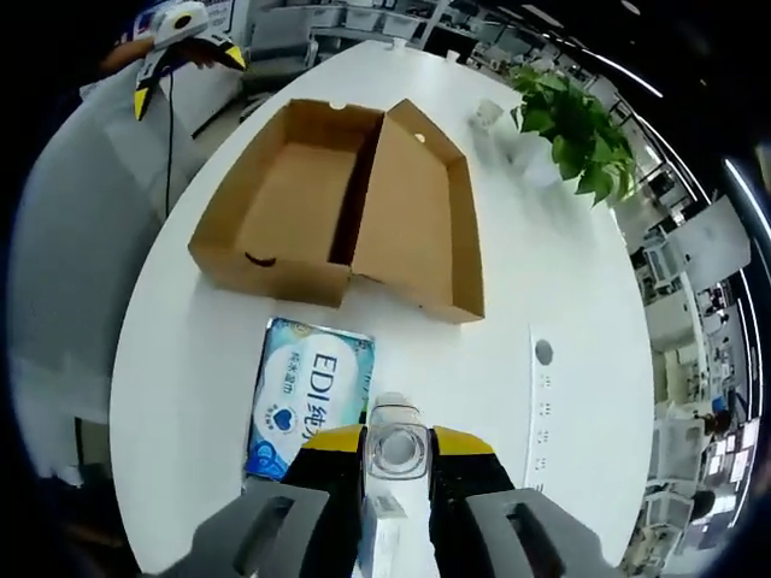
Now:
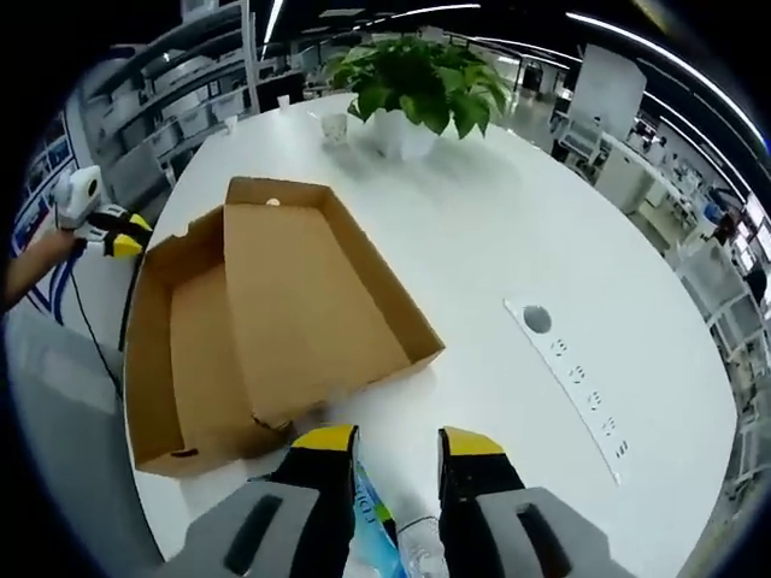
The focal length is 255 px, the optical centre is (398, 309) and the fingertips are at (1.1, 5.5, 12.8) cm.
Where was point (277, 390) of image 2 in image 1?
[373, 262]
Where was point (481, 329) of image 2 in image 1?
[506, 329]
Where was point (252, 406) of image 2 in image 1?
[351, 260]
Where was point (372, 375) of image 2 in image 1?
[432, 297]
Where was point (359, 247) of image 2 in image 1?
[465, 218]
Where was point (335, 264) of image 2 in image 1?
[441, 214]
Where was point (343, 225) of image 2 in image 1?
[462, 195]
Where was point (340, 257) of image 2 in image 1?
[446, 212]
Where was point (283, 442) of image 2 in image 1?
[328, 303]
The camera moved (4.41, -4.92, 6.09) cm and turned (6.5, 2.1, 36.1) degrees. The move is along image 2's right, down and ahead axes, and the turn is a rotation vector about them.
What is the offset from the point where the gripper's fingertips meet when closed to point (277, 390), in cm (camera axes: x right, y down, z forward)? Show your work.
Match in image 1: (373, 262)
Lens distortion: too large to triangulate
Estimated depth ~ 15.6 cm
Right of the camera ~ -8.4 cm
Down from the camera ~ 5.6 cm
From the fingertips = (right, down, depth) - fingertips = (-8.4, 5.6, 15.6) - (1.1, 5.5, 12.8) = (-9.5, 0.1, 2.8) cm
If I closed now, would that point be between the fingertips? no
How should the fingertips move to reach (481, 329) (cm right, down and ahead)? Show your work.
Match in image 1: (506, 329)
Lens distortion: too large to triangulate
Estimated depth ~ 27.8 cm
Right of the camera ~ 9.3 cm
Down from the camera ~ 2.3 cm
From the fingertips = (right, down, depth) - fingertips = (9.3, 2.3, 27.8) - (1.1, 5.5, 12.8) = (8.2, -3.2, 15.0) cm
If I closed now, would that point be between the fingertips? no
